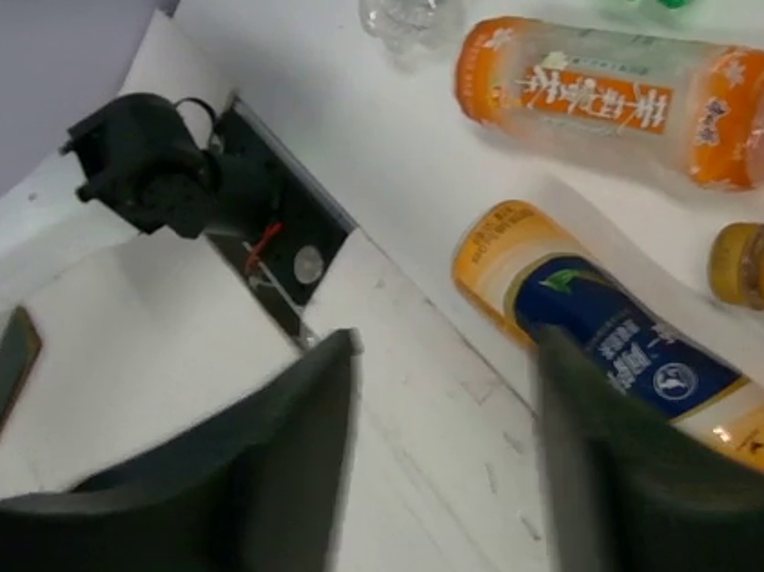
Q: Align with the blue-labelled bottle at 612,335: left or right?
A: Should be right.
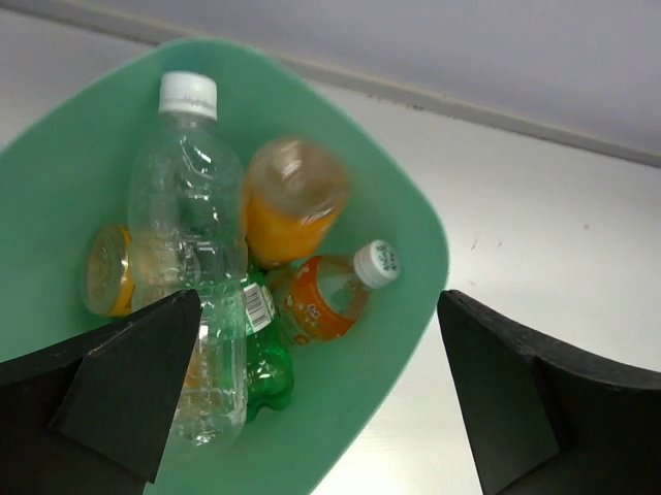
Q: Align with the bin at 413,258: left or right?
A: Should be right.
